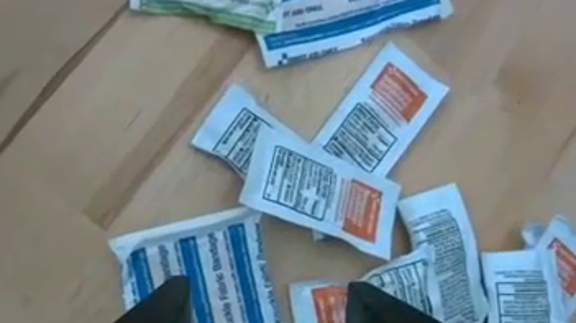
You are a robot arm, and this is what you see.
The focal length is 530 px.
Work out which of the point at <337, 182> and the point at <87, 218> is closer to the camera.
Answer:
the point at <87, 218>
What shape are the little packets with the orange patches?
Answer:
They are flat and rectangular.
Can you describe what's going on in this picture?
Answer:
A number of small printed packets are scattered over a light wooden surface, some of them overlapping. Many are white with black print and orange patches, while others have blue stripes or green markings. Dark gripper fingertips poke in at the bottom edge.
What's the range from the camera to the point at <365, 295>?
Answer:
9.8 cm
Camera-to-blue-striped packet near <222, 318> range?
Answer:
18.1 cm
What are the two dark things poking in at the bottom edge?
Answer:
The gripper's fingertips
